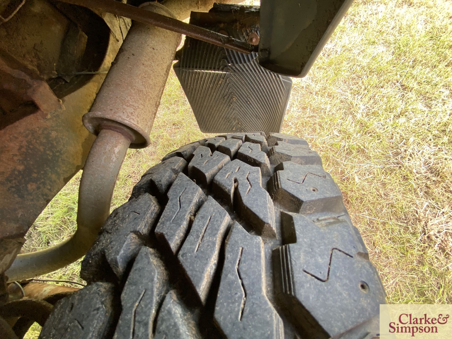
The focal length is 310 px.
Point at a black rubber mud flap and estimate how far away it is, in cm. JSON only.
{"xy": [231, 77], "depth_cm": 70.5}
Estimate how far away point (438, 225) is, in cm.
68.7
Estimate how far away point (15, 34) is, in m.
0.45
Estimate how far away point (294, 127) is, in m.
0.94
